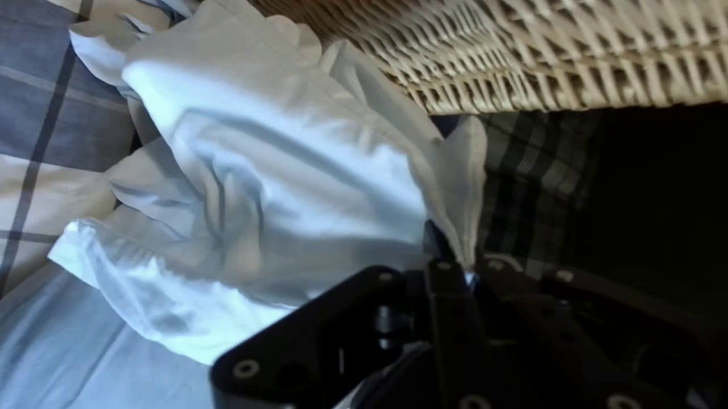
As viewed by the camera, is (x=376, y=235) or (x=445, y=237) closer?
(x=445, y=237)

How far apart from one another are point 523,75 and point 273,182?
206mm

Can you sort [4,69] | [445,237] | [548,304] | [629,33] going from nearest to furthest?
[548,304], [445,237], [629,33], [4,69]

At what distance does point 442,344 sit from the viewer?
86 mm

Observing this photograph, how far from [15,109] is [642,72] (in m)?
0.527

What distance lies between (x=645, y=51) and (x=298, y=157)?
0.665 ft

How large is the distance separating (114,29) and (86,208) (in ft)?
0.633

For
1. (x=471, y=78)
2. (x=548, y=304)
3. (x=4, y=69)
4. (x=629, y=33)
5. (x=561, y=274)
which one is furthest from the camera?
(x=4, y=69)

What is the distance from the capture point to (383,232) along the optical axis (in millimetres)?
184

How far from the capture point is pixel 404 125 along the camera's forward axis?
7.65 inches

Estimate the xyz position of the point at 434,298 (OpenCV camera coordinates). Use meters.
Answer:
(0.017, 0.023, 0.104)

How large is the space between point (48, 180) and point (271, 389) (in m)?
0.468

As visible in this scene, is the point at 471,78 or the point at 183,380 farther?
the point at 183,380

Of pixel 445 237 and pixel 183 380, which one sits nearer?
pixel 445 237

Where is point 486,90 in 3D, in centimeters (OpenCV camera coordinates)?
(9.6, -9.4, 33.7)

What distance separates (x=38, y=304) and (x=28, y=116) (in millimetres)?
184

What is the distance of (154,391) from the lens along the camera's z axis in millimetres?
425

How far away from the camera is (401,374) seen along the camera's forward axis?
0.087 m

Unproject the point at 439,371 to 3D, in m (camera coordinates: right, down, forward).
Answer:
(0.013, 0.030, 0.077)

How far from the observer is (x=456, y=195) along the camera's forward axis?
16.2 cm

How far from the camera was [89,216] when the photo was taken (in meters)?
0.456

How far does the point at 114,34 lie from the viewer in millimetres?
434

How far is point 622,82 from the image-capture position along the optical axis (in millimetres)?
260
